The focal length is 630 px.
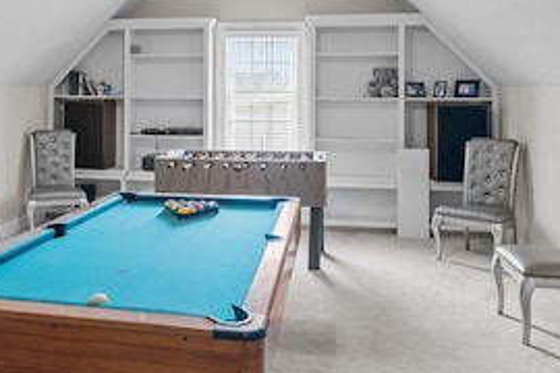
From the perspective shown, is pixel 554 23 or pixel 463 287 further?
pixel 463 287

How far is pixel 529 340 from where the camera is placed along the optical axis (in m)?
3.96

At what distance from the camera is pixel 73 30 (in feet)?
19.5

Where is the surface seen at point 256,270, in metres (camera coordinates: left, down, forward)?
(0.10, 0.31, 2.50)

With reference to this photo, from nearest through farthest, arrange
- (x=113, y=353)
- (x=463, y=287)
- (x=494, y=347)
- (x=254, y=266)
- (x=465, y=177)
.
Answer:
(x=113, y=353) < (x=254, y=266) < (x=494, y=347) < (x=463, y=287) < (x=465, y=177)

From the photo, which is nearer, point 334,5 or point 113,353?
point 113,353

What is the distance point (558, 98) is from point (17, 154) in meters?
4.82

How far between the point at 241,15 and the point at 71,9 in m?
1.98

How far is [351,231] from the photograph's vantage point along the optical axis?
673cm

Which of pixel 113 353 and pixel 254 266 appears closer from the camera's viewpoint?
pixel 113 353

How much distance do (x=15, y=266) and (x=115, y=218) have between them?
1056 mm

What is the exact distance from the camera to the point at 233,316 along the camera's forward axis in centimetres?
191

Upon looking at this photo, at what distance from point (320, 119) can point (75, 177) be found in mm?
2742

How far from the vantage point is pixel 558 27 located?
3.91 meters

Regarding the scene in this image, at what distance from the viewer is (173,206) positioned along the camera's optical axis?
3.58 m

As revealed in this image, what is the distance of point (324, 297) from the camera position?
461 centimetres

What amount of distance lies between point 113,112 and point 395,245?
326 centimetres

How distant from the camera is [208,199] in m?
3.88

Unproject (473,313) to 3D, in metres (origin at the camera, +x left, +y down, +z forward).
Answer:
(-1.22, 0.79, 4.42)

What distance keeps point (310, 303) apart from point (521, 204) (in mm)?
2464

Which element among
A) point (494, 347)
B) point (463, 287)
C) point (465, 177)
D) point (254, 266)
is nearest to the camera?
point (254, 266)

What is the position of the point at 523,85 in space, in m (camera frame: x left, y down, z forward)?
(-2.09, -0.90, 5.72)

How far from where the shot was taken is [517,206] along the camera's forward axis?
5995 mm
